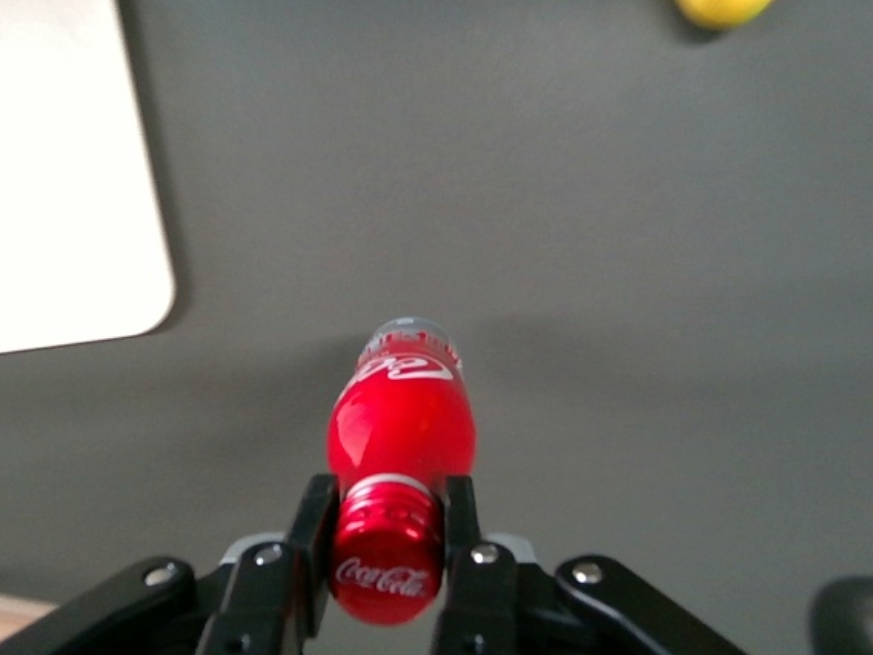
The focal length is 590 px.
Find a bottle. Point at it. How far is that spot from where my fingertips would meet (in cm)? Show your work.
Where the fingertips would meet: at (383, 509), depth ≈ 15.5 cm
Bottle: at (401, 431), depth ≈ 16.4 cm
Ahead = object depth - fingertip depth = 16.4 - 15.5 = 0.9 cm
Right of the fingertips ≈ 0.5 cm
Down from the fingertips ≈ -1.8 cm
Distance = √(ahead² + right² + down²) = √(0.9² + 0.5² + (-1.8)²) = 2.1 cm
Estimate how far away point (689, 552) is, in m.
0.45
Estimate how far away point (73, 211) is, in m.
0.38
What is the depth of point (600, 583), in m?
0.10
